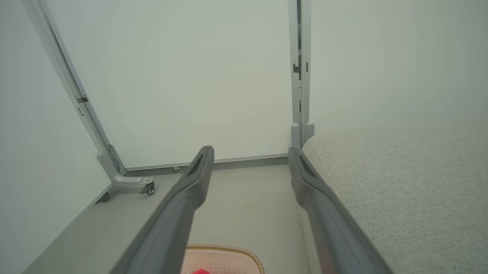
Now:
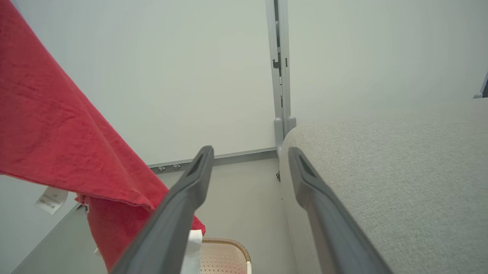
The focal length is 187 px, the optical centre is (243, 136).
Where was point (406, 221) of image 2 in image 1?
[442, 250]
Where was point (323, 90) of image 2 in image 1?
[344, 96]
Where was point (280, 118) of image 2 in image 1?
[297, 124]
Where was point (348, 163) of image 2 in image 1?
[376, 179]
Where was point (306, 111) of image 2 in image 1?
[325, 117]
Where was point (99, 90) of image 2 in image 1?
[120, 90]
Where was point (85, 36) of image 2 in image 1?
[109, 37]
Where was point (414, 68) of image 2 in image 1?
[444, 76]
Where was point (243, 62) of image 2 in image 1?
[262, 66]
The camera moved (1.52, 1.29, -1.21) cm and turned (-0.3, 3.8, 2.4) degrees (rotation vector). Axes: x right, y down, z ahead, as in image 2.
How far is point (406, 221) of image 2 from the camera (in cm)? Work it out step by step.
Same point in image 1: (442, 250)
Lens distortion: too large to triangulate
Depth: about 22.9 cm
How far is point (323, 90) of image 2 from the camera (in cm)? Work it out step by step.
Same point in image 1: (344, 96)
Lens distortion: small
Without the rotation = (344, 96) rotated by (0.3, -3.8, -2.4) degrees = (327, 92)
Shift in x = 327 - 323 = 4 px, too small to triangulate
Depth: about 84.0 cm
